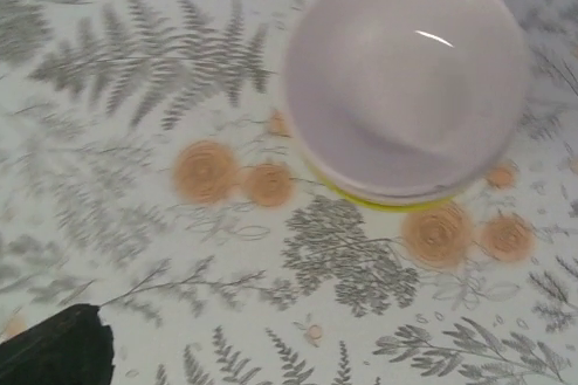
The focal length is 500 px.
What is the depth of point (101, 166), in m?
0.312
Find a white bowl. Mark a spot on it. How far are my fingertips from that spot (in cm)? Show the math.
Where the fingertips would meet: pixel (348, 330), depth ≈ 9.5 cm
White bowl: pixel (406, 76), depth ≈ 26.4 cm
Ahead = object depth - fingertip depth = 26.4 - 9.5 = 16.9 cm
Right of the fingertips ≈ 3.4 cm
Down from the fingertips ≈ -7.3 cm
Straight-line distance = √(ahead² + right² + down²) = √(16.9² + 3.4² + (-7.3)²) = 18.7 cm
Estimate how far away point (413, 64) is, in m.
0.263
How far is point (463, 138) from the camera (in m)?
0.251
